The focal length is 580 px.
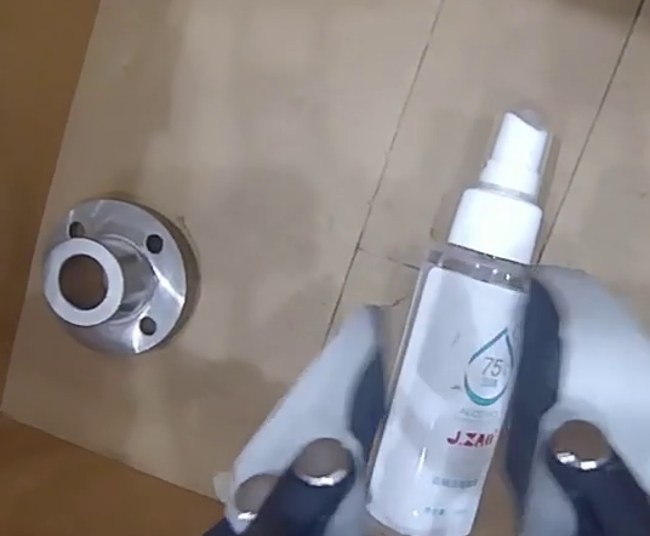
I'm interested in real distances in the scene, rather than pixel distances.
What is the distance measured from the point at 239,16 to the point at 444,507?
0.585 feet

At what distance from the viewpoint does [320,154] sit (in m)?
0.215

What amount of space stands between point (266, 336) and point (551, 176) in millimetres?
118

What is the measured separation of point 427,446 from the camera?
159mm

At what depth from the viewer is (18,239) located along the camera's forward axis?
239mm

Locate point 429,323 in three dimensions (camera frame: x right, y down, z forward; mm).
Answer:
(28, 16, 162)

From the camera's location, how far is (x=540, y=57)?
191 millimetres

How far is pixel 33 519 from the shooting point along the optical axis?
0.651 feet

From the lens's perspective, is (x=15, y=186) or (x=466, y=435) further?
(x=15, y=186)

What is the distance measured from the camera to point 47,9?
0.709 ft

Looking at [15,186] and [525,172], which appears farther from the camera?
[15,186]

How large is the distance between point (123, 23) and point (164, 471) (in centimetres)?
16.5

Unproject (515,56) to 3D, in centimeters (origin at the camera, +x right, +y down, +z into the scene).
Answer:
(6.3, -7.2, 19.4)

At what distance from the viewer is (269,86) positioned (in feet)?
0.719

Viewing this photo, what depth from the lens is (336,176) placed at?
214mm

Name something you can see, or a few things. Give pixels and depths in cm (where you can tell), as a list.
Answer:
- round metal flange [113, 275]: 21.4 cm
- box floor [249, 100]: 22.1 cm
- clear spray bottle [450, 391]

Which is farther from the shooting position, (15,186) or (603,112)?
(15,186)

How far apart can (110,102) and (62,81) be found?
0.054ft
